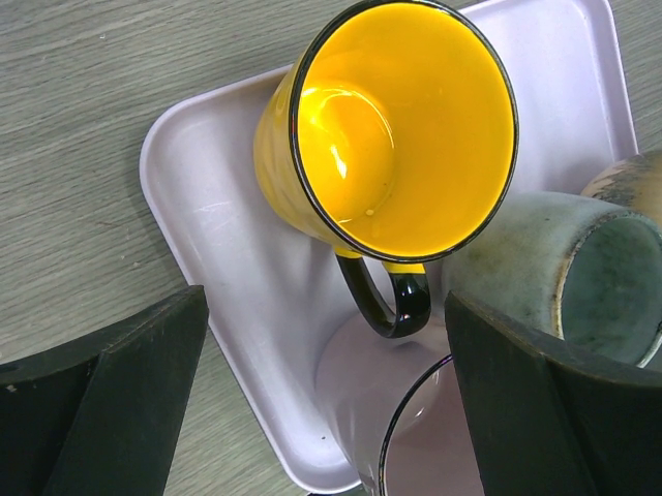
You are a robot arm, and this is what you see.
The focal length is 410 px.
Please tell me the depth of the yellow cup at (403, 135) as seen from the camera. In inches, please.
I'd estimate 7.9 in.
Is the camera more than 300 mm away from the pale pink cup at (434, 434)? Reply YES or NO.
NO
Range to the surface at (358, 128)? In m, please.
The depth is 0.209 m.
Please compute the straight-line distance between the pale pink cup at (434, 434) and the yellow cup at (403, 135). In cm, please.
Around 16.6 cm.
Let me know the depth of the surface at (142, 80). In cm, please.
Its depth is about 18.2 cm.
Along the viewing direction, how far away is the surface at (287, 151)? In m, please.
It's roughly 0.125 m from the lens.
